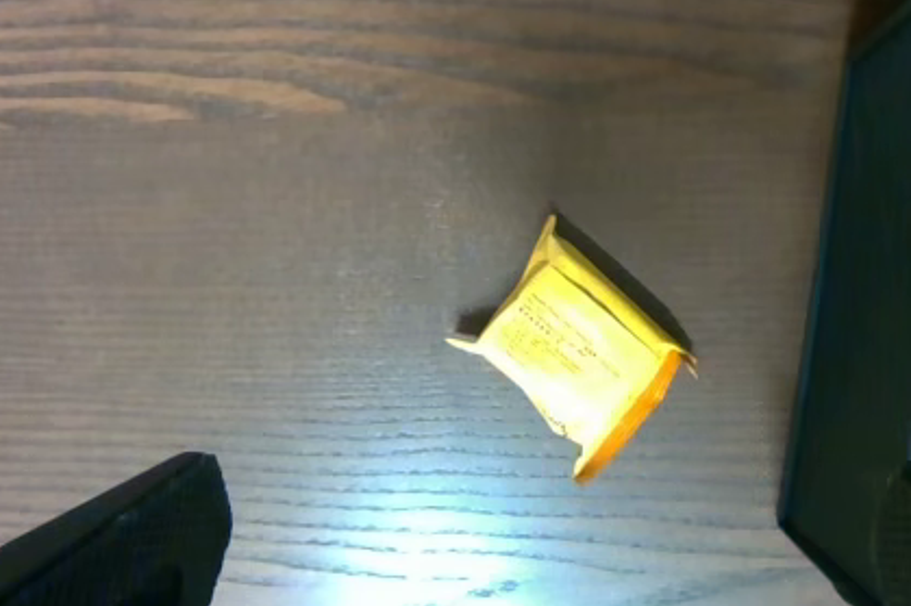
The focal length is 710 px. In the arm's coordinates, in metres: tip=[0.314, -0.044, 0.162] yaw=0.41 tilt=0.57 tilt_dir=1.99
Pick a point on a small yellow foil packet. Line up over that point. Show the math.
Small yellow foil packet: pixel (572, 342)
Where the gripper would land: (546, 391)
Offset right in the image ≈ 0.009 m
Offset up in the image ≈ 0.017 m
Image right, in the arm's axes = (cos(yaw), sin(yaw)) = (cos(0.41), sin(0.41)) = (0.917, 0.399)
Image up, in the arm's axes = (-sin(yaw), cos(yaw)) = (-0.399, 0.917)
Move = offset right × image right + offset up × image up = 0.009 × (0.917, 0.399) + 0.017 × (-0.399, 0.917) = (0.001, 0.019) m
New position = tip + move = (0.314, -0.044) + (0.001, 0.019) = (0.315, -0.025) m
Length of the move = √(0.001² + 0.019²) = 0.019 m
Lined up before moving (within 0.02 m)? 0.019 < 0.02, so yes
